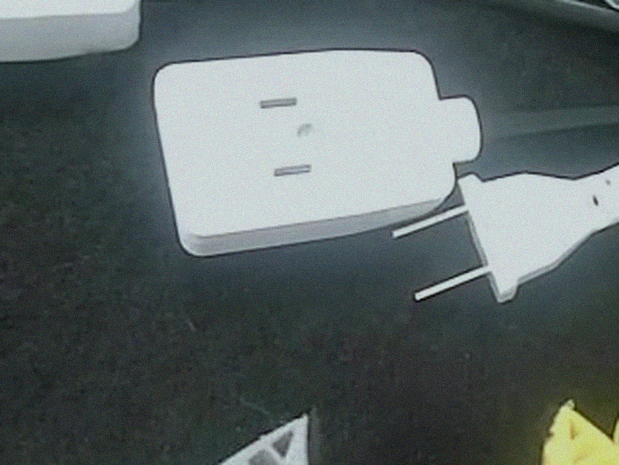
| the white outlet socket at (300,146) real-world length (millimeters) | 56 |
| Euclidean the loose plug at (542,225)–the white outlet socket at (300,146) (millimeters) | 47 |
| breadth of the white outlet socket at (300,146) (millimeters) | 32 |
